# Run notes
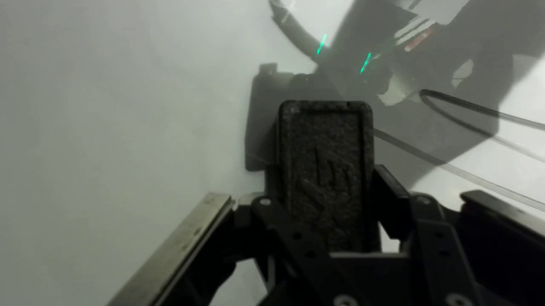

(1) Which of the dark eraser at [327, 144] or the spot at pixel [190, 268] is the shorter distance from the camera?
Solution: The spot at pixel [190, 268].
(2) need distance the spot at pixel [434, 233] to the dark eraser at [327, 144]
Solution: 2.9 inches.
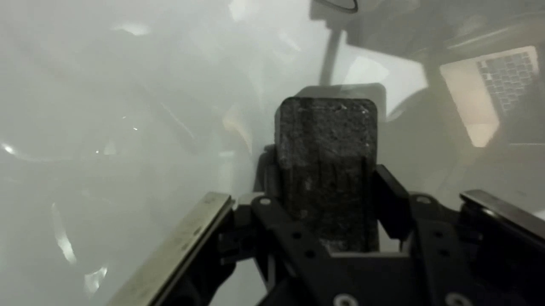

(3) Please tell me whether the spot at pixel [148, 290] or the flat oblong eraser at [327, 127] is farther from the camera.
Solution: The flat oblong eraser at [327, 127].
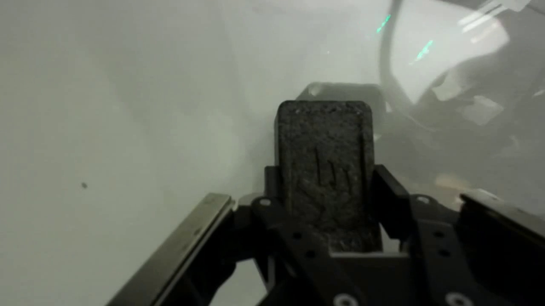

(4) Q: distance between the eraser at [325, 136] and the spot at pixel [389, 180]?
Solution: 1.6 inches.
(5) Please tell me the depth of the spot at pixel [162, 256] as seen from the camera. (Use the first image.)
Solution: 3.6 inches.
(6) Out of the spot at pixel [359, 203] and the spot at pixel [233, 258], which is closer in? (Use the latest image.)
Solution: The spot at pixel [233, 258].
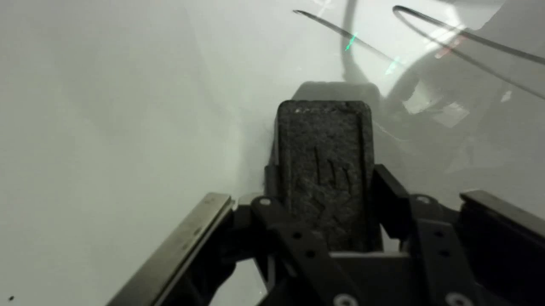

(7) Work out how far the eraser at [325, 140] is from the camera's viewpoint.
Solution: 6.4 inches.
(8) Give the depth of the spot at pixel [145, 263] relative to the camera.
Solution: 3.5 inches.
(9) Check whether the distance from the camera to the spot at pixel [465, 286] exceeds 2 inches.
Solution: Yes.
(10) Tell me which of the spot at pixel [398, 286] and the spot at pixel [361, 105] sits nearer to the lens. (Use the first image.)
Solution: The spot at pixel [398, 286].
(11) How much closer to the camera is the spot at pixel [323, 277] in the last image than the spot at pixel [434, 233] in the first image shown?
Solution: 0.9 inches.
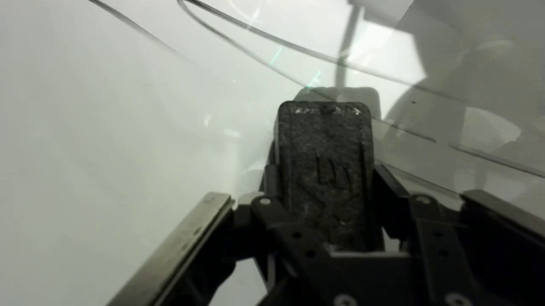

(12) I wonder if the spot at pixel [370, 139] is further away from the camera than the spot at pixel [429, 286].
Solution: Yes.
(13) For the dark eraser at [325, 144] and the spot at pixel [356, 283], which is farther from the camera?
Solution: The dark eraser at [325, 144].
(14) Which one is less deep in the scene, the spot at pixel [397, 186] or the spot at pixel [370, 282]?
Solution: The spot at pixel [370, 282].
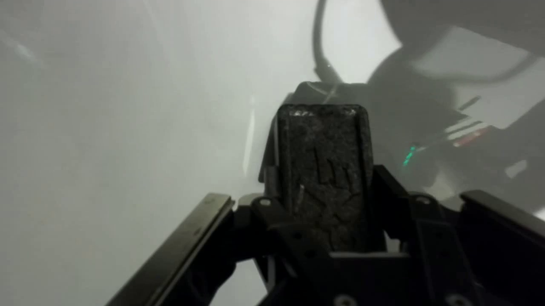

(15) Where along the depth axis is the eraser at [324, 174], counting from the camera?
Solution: 6.1 inches.
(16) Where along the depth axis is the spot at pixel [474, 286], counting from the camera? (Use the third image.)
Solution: 2.9 inches.
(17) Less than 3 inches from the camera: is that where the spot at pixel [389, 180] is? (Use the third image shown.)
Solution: No.
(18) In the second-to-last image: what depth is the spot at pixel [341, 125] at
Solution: 6.6 inches.
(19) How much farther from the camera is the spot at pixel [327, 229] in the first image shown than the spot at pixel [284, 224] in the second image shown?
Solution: 1.9 inches.
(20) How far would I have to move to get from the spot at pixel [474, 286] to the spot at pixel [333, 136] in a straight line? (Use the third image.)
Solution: 4.0 inches.
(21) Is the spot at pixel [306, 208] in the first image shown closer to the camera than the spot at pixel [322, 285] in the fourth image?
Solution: No.
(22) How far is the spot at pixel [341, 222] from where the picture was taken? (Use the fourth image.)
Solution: 5.9 inches.
